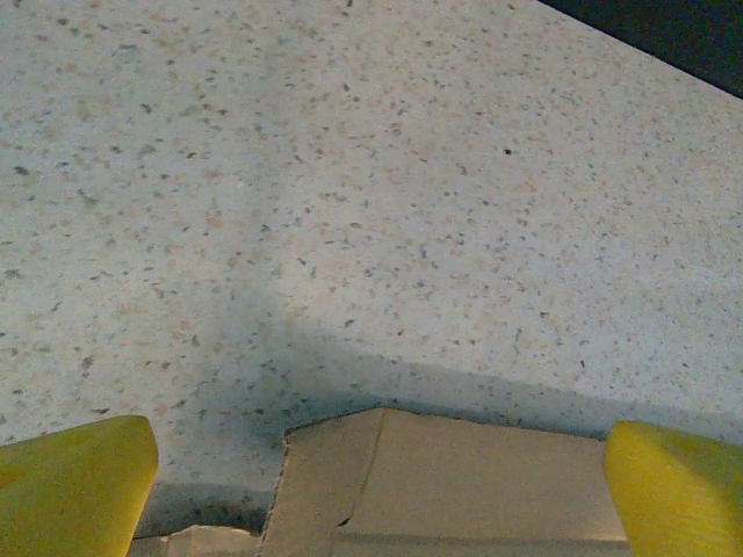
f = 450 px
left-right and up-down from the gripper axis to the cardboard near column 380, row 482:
0 cm right and 8 cm down.
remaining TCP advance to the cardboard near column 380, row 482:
5 cm.
